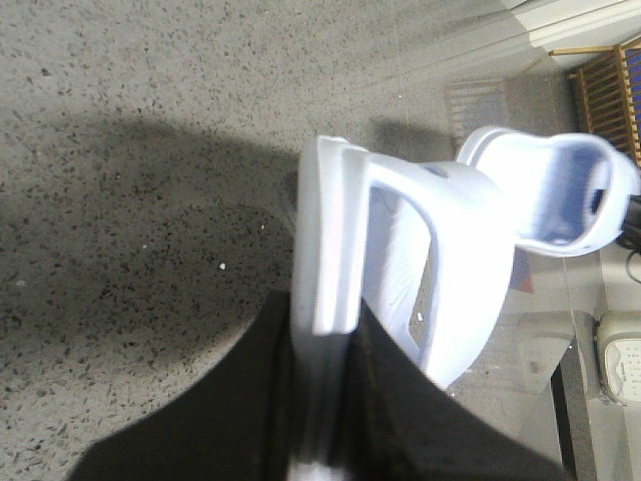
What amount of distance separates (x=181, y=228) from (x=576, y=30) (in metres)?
1.105

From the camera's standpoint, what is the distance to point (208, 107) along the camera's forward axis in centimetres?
26.0

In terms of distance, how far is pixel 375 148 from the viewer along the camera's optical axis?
1.339ft

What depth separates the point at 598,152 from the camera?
1.320 feet

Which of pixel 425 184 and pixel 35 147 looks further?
pixel 35 147

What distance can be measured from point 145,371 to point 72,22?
0.147 m

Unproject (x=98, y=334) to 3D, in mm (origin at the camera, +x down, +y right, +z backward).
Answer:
(45, -87, -194)

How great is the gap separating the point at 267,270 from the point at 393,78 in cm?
25.5

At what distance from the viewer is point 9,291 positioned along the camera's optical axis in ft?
0.559

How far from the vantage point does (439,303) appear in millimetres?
170

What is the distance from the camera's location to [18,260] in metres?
0.174

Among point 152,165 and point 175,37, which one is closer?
point 152,165

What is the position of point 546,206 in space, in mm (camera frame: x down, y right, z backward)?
(-10, 197, -433)

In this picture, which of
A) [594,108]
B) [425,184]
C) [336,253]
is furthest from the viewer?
[594,108]

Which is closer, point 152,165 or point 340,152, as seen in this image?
point 340,152

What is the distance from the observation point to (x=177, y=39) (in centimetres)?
24.9

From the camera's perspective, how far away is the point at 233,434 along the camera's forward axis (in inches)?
2.42

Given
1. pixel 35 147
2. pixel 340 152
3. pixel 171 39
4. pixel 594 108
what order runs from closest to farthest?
pixel 340 152 < pixel 35 147 < pixel 171 39 < pixel 594 108

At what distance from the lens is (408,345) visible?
0.211 metres

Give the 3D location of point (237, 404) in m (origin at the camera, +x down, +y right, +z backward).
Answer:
(0.026, -0.012, -0.069)

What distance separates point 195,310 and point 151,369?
3.3 centimetres

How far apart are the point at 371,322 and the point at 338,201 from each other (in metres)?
0.027

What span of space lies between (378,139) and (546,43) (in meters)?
0.922
